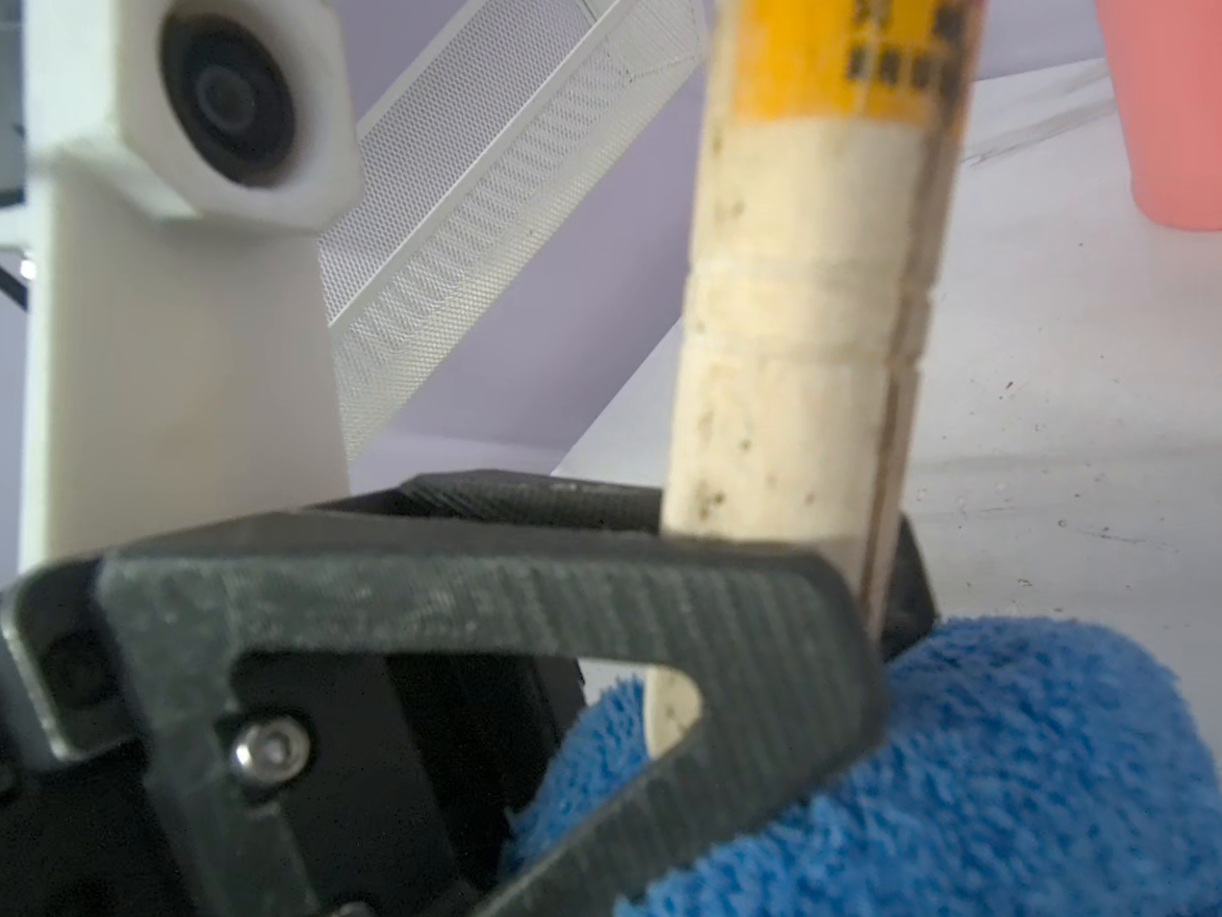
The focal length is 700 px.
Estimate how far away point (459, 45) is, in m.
0.44
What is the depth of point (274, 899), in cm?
7.2
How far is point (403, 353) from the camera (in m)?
0.38
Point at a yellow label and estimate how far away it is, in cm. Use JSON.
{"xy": [859, 29], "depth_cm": 5.3}
